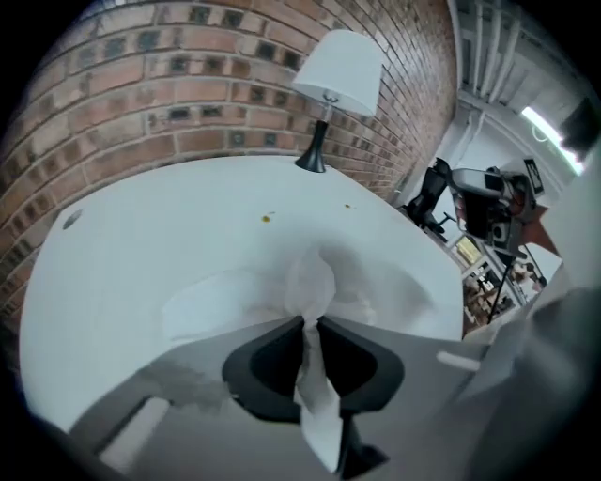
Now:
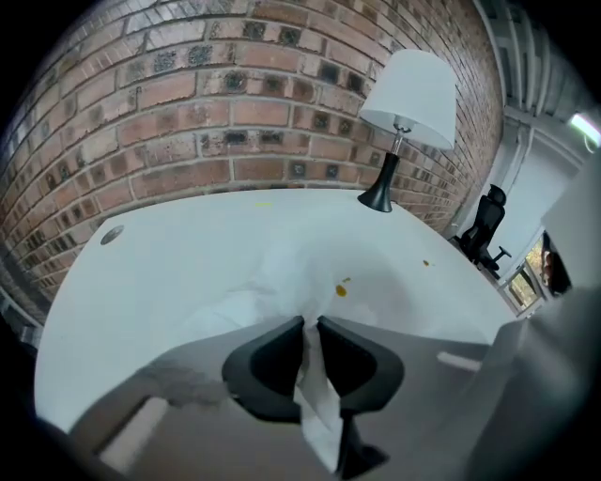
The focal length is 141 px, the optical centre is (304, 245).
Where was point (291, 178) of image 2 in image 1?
[231, 146]
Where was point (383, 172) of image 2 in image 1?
[315, 137]
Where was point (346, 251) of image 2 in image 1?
[273, 196]
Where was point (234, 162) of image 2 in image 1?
[178, 137]
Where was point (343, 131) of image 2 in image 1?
[278, 103]
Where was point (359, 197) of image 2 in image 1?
[296, 162]
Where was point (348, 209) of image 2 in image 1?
[283, 169]
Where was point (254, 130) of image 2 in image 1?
[195, 106]
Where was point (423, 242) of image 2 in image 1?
[348, 193]
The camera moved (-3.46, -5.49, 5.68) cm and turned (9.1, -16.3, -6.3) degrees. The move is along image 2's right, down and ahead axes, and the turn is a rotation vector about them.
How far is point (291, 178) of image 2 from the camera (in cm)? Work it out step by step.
Match in image 1: (231, 146)
Lens distortion: too large to triangulate
Estimated depth: about 33.8 cm
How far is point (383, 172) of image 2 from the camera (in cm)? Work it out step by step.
Match in image 1: (315, 137)
Lens distortion: too large to triangulate
Estimated depth: about 29.6 cm
